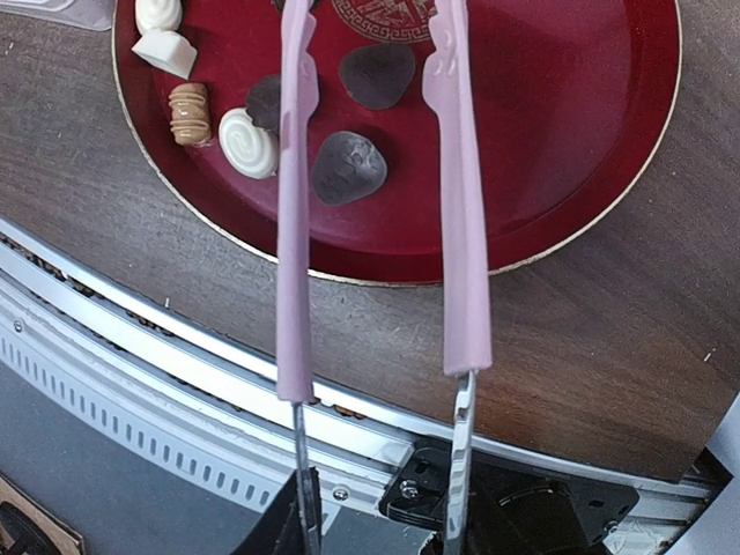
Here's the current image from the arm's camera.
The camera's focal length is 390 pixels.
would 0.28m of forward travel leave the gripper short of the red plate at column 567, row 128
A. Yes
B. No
B. No
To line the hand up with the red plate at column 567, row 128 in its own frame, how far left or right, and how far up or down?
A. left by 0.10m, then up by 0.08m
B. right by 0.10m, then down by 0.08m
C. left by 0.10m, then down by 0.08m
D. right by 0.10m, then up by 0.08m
D. right by 0.10m, then up by 0.08m
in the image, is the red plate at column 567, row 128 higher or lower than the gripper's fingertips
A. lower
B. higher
B. higher
